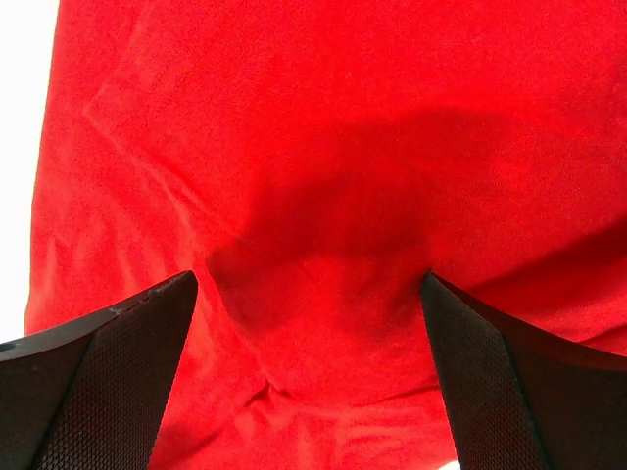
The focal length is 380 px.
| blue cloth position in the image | no blue cloth visible |
| can see the cloth | YES |
